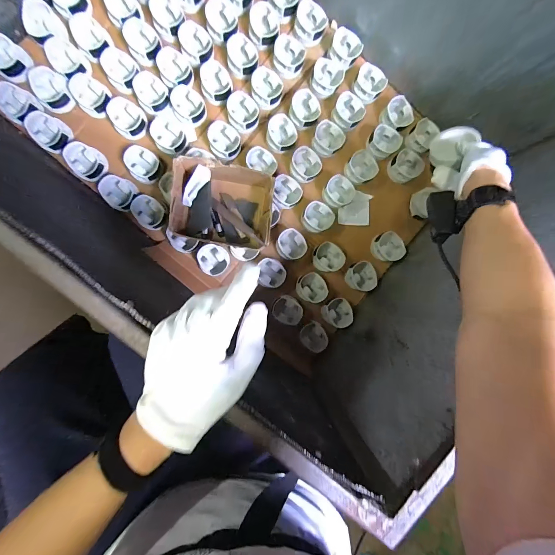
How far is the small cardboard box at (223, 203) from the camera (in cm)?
65.5
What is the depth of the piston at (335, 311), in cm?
75.1
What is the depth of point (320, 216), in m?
0.722
